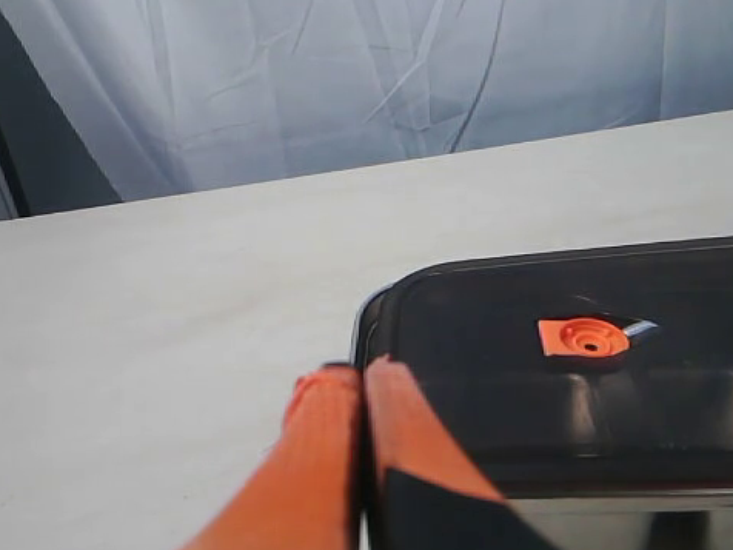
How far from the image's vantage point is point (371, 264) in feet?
1.813

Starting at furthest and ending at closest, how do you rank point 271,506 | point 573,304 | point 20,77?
point 20,77 → point 573,304 → point 271,506

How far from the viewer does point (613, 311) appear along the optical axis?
402 millimetres

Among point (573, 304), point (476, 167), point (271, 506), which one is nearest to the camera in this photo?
point (271, 506)

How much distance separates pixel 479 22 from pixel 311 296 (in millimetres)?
375

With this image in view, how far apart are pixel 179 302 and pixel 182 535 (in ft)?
0.673

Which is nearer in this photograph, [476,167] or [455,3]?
[476,167]

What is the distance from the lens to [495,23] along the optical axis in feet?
2.445

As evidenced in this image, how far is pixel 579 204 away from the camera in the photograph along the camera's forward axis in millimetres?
601

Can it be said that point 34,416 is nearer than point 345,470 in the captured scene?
No

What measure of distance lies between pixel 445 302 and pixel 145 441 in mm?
180

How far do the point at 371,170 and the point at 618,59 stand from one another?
298mm

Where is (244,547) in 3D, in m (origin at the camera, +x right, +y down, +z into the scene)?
(-0.011, 0.025, 0.071)

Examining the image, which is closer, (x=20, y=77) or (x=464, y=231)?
(x=464, y=231)

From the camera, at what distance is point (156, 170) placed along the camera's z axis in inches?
31.86

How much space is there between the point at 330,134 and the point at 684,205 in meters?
0.354

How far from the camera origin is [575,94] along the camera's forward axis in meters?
0.794

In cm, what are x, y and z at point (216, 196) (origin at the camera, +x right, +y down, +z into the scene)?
(-13.6, -7.1, 68.1)

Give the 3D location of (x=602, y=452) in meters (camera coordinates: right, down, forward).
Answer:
(0.087, 0.065, 0.290)

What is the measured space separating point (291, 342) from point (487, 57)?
0.421 m

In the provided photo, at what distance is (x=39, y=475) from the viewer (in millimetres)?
407

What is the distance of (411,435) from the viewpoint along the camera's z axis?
0.307 feet

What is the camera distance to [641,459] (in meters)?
0.283
